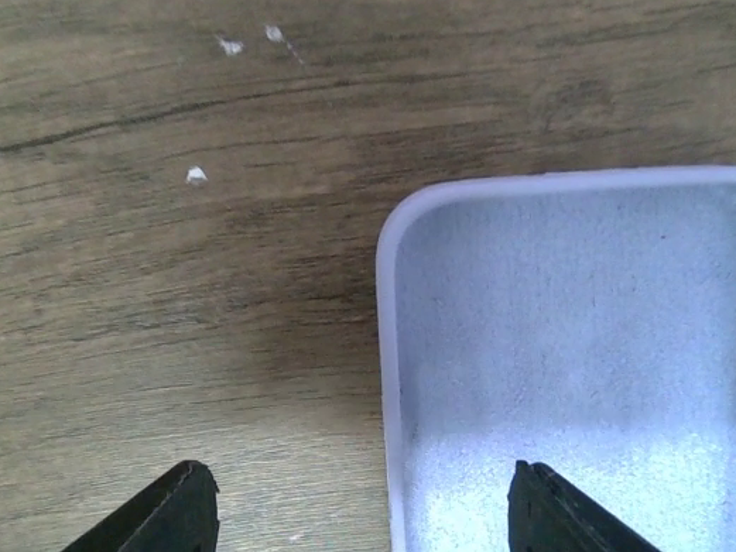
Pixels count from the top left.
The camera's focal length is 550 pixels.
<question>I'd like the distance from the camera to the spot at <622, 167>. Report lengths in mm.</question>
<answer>Maybe 109 millimeters.</answer>
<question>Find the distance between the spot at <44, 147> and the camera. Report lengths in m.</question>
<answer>That's 0.107 meters.</answer>
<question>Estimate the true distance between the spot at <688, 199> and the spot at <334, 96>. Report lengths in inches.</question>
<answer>Roughly 2.7 inches in a straight line.</answer>
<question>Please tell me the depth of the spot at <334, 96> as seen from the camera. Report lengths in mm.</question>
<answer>It's 107 millimeters away.</answer>
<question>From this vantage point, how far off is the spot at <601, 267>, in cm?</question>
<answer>Close to 10.5 centimeters.</answer>
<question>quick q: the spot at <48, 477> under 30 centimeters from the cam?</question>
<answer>yes</answer>
